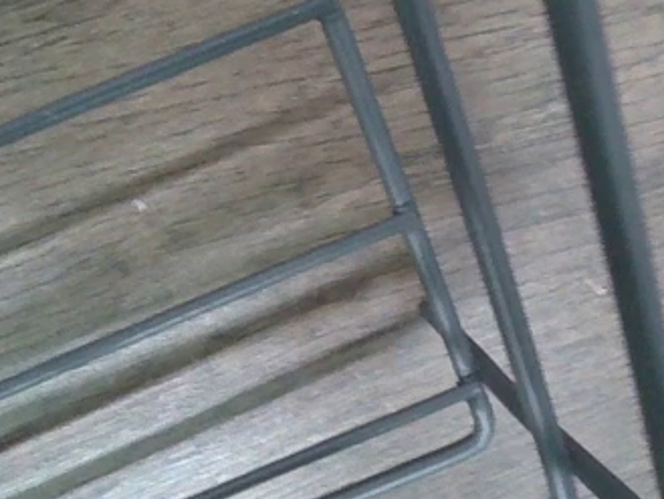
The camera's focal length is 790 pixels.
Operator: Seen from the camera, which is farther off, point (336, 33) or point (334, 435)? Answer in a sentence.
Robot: Comparing how far point (336, 33) and point (334, 435) are from the camera, the farther is point (334, 435).
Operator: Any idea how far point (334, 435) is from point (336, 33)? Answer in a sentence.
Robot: The distance from point (334, 435) to point (336, 33) is 0.073 meters.
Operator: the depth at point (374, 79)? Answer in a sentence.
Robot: The range from the camera to point (374, 79) is 0.131 meters.
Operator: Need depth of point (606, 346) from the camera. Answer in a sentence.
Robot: The depth of point (606, 346) is 0.151 meters.
